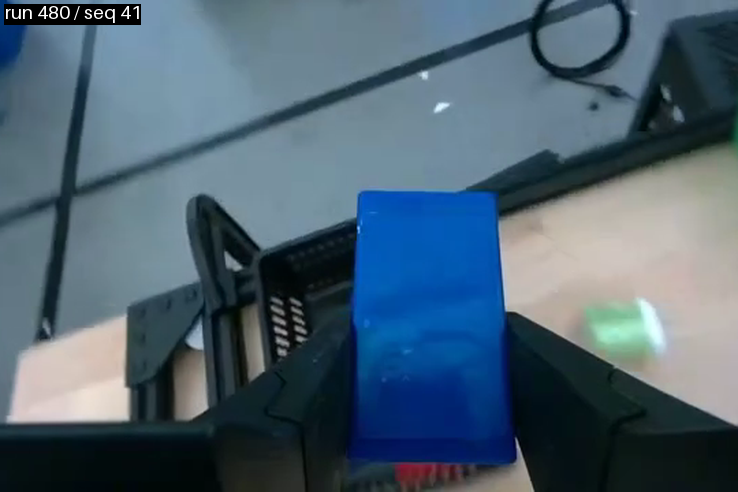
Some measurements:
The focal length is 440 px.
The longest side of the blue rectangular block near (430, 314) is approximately 6.1 cm.
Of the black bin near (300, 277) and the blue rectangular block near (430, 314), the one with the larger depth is the black bin.
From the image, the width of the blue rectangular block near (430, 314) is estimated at 3.3 cm.
